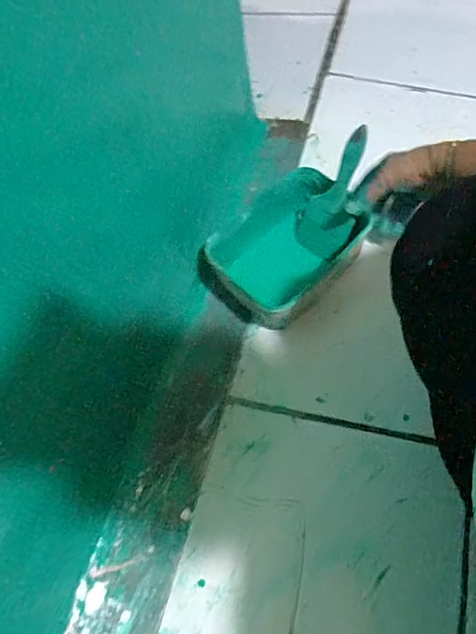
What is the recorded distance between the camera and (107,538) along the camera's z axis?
22.37 inches

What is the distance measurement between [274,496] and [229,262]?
1.024 feet

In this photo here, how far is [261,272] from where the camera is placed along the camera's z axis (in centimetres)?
68.5

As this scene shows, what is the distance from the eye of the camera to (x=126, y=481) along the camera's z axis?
1.916ft

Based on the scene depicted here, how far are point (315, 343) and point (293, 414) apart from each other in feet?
0.32

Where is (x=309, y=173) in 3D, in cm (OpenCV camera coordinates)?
(10.5, -20.5, 65.1)

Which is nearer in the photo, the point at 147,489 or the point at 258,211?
the point at 147,489

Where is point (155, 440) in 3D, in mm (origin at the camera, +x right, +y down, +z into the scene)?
(-89, 142, 600)

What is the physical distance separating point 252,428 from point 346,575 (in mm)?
192

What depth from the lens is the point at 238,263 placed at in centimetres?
68.5

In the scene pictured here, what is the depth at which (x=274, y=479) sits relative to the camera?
1.878ft

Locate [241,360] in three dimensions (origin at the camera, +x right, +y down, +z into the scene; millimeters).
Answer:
(12, 53, 639)

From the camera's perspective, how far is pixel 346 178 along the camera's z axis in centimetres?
61.3

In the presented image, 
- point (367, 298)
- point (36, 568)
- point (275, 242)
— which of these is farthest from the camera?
point (275, 242)

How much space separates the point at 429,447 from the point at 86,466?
1.286 feet

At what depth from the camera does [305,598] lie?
52.6cm

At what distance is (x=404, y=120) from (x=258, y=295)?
47.3 cm

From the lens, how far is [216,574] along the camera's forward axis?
540mm

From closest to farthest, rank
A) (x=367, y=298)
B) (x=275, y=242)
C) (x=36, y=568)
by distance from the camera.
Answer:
(x=36, y=568), (x=367, y=298), (x=275, y=242)

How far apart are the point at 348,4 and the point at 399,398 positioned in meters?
0.91

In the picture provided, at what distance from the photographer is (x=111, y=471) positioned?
0.58 meters

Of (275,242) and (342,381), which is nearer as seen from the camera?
(342,381)

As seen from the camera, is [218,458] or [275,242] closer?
[218,458]
